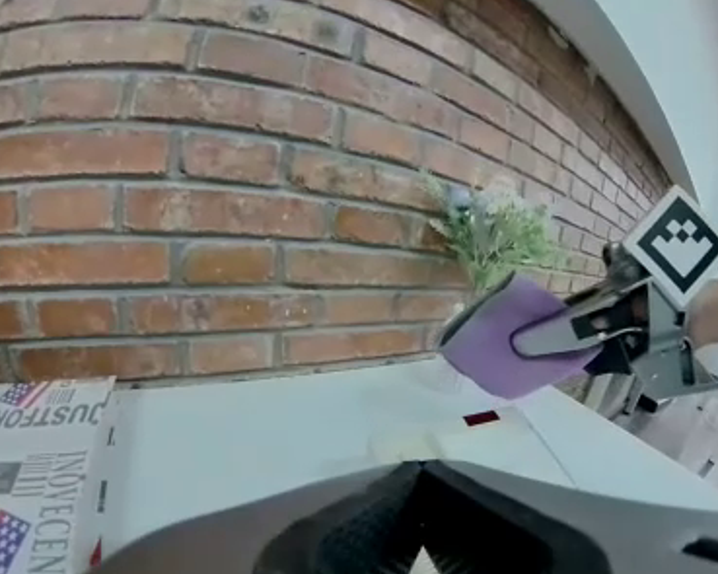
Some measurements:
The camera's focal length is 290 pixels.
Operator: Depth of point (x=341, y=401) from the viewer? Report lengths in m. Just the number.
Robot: 0.364
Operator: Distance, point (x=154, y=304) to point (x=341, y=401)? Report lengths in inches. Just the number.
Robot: 10.1
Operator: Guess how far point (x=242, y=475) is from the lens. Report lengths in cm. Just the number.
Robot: 23.4
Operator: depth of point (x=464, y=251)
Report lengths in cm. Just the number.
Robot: 41.1
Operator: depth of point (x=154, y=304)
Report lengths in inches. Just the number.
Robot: 12.8
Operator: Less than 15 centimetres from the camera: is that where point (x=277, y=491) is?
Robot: No.
